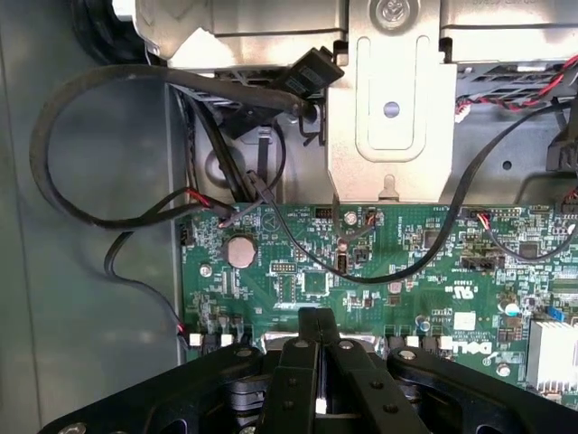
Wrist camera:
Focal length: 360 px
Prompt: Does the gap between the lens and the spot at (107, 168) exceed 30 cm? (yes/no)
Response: no

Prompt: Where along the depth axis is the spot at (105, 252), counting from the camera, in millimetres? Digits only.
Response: 154

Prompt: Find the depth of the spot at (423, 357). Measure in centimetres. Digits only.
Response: 10.3

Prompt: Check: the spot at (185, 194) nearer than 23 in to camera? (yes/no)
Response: yes

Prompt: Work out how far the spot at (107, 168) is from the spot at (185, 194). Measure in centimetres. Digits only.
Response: 7.6

